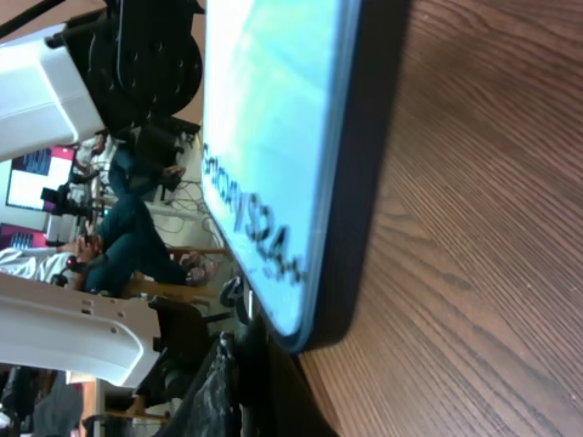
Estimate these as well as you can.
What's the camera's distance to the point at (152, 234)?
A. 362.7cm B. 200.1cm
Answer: B
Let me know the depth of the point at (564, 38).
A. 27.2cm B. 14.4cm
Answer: A
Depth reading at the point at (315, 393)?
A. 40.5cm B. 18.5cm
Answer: A
